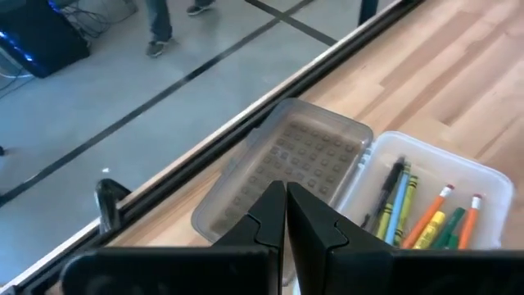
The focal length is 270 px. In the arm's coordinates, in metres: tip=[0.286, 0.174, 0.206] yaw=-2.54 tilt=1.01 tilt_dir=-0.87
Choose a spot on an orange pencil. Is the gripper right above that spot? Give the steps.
Orange pencil: pixel (448, 188)
Spot straight below the gripper: (307, 288)
Offset right in the image ≈ 0.166 m
Offset up in the image ≈ 0.092 m
Image right, in the arm's axes = (cos(yaw), sin(yaw)) = (cos(-2.54), sin(-2.54)) = (-0.824, -0.566)
Image up, in the arm's axes = (-sin(yaw), cos(yaw)) = (0.566, -0.824)
Move = offset right × image right + offset up × image up = 0.166 × (-0.824, -0.566) + 0.092 × (0.566, -0.824) = (-0.085, -0.170) m
Target = tip + move = (0.286, 0.174) + (-0.085, -0.170) = (0.201, 0.004) m
Length of the move = √((-0.085)² + (-0.170)²) = 0.190 m
Lined up (within 0.02 m)? 0.190 ≥ 0.02, so no
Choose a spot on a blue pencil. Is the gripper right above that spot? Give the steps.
Blue pencil: pixel (404, 179)
Spot straight below the gripper: (307, 288)
Offset right in the image ≈ 0.123 m
Offset up in the image ≈ 0.107 m
Image right, in the arm's axes = (cos(yaw), sin(yaw)) = (cos(-2.54), sin(-2.54)) = (-0.824, -0.566)
Image up, in the arm's axes = (-sin(yaw), cos(yaw)) = (0.566, -0.824)
Move = offset right × image right + offset up × image up = 0.123 × (-0.824, -0.566) + 0.107 × (0.566, -0.824) = (-0.041, -0.158) m
Target = tip + move = (0.286, 0.174) + (-0.041, -0.158) = (0.245, 0.016) m
Length of the move = √((-0.041)² + (-0.158)²) = 0.163 m
Lined up (within 0.02 m)? 0.163 ≥ 0.02, so no
